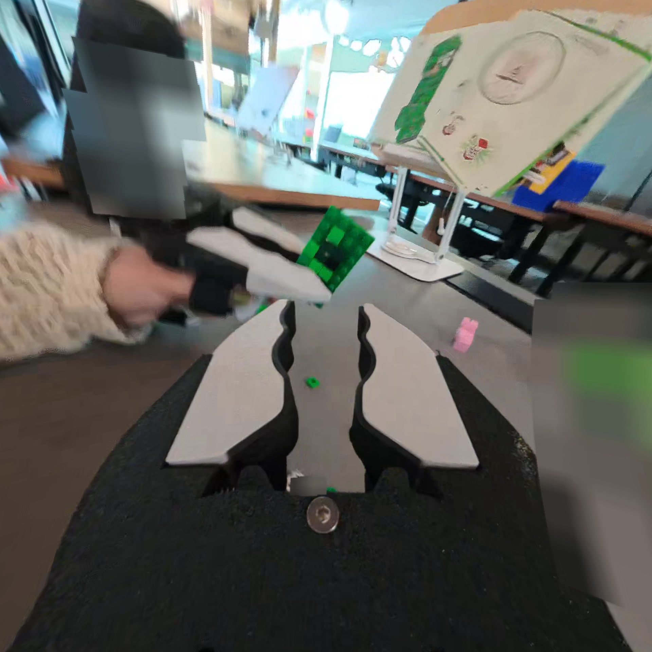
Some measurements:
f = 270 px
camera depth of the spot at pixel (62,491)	14.0 cm.
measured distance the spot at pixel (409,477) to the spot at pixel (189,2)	720.7 cm.
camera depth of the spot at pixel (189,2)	443.3 cm.
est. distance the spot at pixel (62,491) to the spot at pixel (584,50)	60.0 cm.
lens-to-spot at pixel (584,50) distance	30.5 cm.
